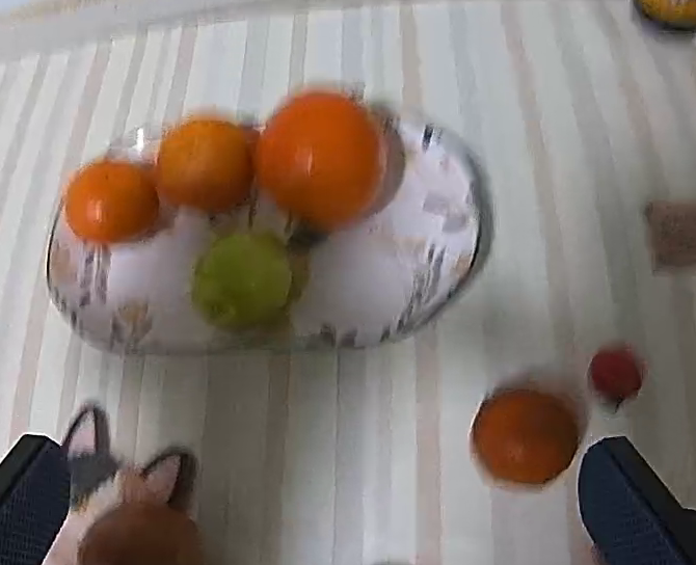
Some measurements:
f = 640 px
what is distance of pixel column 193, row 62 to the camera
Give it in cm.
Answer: 48.7 centimeters
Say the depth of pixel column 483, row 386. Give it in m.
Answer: 0.356 meters
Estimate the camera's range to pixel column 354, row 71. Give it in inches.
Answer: 18.1 inches
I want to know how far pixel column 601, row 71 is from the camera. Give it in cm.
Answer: 43.3 centimeters
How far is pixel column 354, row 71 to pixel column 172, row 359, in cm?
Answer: 24.5 centimeters
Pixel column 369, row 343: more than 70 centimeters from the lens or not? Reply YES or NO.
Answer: NO
